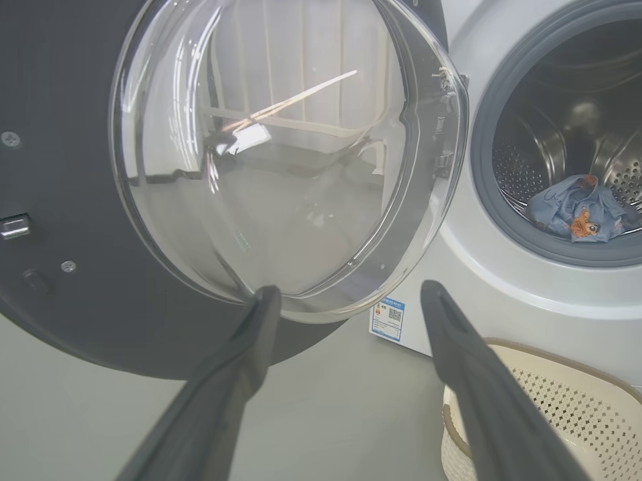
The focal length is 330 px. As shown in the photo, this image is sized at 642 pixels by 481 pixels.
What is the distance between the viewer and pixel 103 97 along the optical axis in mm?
190

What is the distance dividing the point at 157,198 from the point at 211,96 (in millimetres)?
73

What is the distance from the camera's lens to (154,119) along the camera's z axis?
0.20 m

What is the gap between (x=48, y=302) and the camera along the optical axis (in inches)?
8.25

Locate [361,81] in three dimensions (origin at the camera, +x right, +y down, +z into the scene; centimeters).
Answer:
(3.5, -13.5, 27.8)

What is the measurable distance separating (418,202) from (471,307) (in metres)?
0.28

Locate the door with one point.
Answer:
(265, 159)

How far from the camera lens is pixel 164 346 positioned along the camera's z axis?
0.860 feet

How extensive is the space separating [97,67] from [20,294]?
0.14m

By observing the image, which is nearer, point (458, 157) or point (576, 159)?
point (458, 157)

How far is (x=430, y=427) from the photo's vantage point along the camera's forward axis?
21.14 inches

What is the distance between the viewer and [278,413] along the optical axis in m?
0.58

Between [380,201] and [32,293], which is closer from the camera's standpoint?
[32,293]

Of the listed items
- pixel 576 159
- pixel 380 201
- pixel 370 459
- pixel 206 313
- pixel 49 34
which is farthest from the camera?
pixel 576 159

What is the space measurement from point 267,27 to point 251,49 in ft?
0.06

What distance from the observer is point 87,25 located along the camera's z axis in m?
0.18

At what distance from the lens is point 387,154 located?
34.1cm

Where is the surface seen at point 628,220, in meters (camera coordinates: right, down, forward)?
(0.471, -0.032, 0.433)
